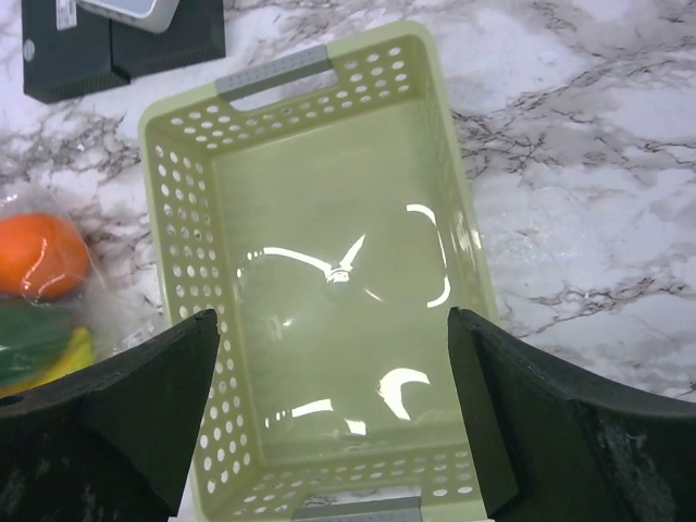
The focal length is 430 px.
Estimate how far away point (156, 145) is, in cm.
30.7
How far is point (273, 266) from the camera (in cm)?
35.7
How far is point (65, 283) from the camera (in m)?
0.360
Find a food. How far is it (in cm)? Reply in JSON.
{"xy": [45, 258], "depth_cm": 34.2}
